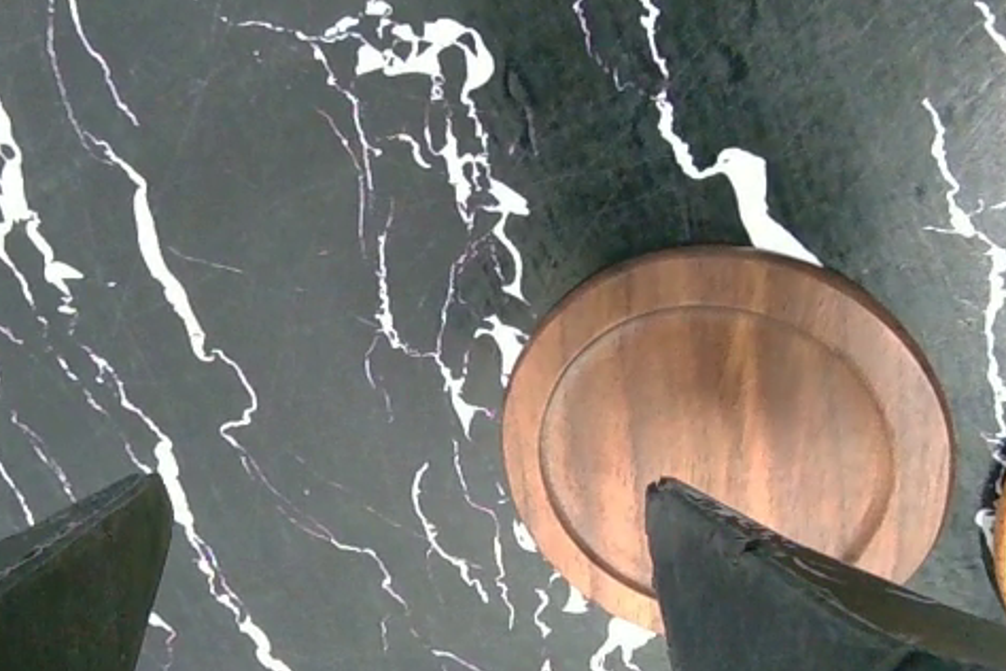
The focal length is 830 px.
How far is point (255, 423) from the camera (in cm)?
22.7
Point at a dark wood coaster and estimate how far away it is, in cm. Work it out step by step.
Pixel: (737, 372)
Opposite edges: (508, 471), (937, 385)
Size in pixels = √((937 - 508)² + (471 - 385)²) = 438 px
True size ≈ 8.7 cm
Distance = focal length × true size / size in pixels = 830 × 8.7 / 438 = 16.5 cm
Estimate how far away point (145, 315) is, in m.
0.230
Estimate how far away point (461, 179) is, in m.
0.180
